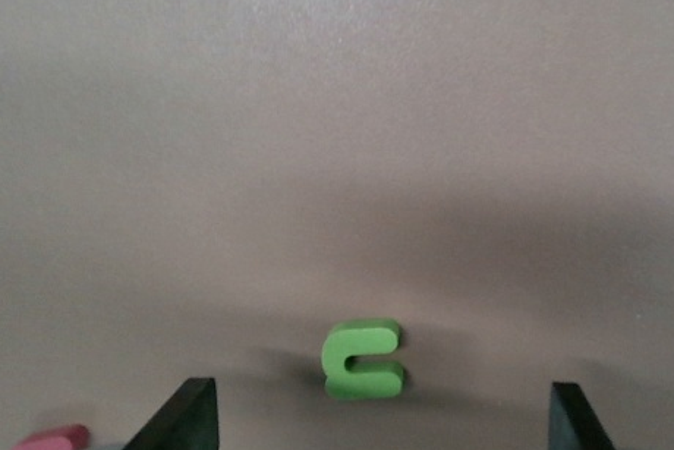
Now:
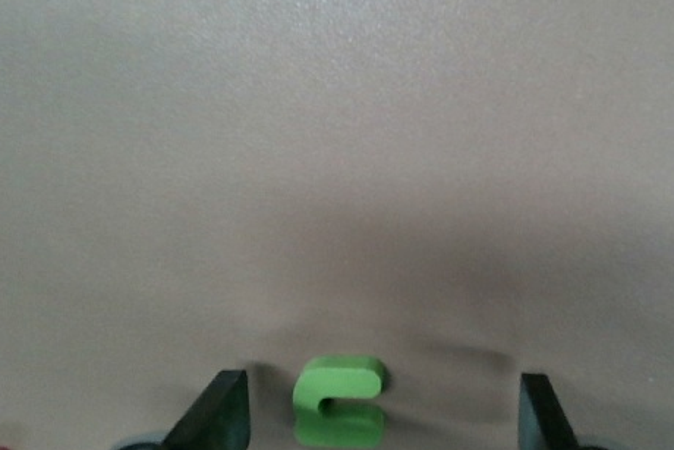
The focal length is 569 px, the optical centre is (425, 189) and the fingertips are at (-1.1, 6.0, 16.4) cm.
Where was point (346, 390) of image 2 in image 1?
[367, 348]
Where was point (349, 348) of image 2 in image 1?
[367, 311]
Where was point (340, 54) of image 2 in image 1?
[333, 54]
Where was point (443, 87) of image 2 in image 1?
[425, 73]
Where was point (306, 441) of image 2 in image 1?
[337, 395]
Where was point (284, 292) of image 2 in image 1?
[306, 267]
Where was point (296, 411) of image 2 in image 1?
[325, 368]
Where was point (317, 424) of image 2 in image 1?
[343, 379]
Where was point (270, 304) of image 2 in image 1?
[294, 279]
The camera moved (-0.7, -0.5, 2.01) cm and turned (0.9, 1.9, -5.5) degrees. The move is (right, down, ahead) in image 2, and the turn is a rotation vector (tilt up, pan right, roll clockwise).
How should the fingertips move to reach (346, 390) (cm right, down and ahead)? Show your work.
In image 1: (367, 348)
Lens distortion: small
Corrected for the turn = (367, 348) rotated by (-0.9, -1.9, 5.5) degrees = (332, 351)
Parallax in y = 351 - 390 = -39 px
Pixels from centre = 351 - 189 = 162 px
Depth = (focal length · move down - pixels from centre · move ahead) / parallax = (569 · (-0.5) - 162 · 2.01) / (-39) = (-284.5 - 325.62) / (-39) = -610.12 / (-39) = 15.6 cm
Right of the camera = (x - centre x) · depth / focal length = (346 - 425) · 15.6 / 569 = -2.2 cm
Down from the camera = (y - centre y) · depth / focal length = (390 - 189) · 15.6 / 569 = 5.5 cm
Offset = (right, down, depth) - fingertips = (-2.2, 5.5, 15.6) - (-1.1, 6.0, 16.4) = (-1.1, -0.5, -0.8) cm
Between the fingers? yes
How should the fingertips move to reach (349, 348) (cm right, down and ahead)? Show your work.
In image 1: (367, 311)
Lens distortion: small
Corrected for the turn = (367, 311) rotated by (-0.9, -1.9, 5.5) degrees = (336, 314)
Parallax in y = 314 - 348 = -34 px
Pixels from centre = 314 - 189 = 125 px
Depth = (focal length · move down - pixels from centre · move ahead) / parallax = (569 · (-0.5) - 125 · 2.01) / (-34) = (-284.5 - 251.25) / (-34) = -535.75 / (-34) = 15.8 cm
Right of the camera = (x - centre x) · depth / focal length = (349 - 425) · 15.8 / 569 = -2.1 cm
Down from the camera = (y - centre y) · depth / focal length = (348 - 189) · 15.8 / 569 = 4.4 cm
Offset = (right, down, depth) - fingertips = (-2.1, 4.4, 15.8) - (-1.1, 6.0, 16.4) = (-1.0, -1.6, -0.6) cm
Between the fingers? maybe
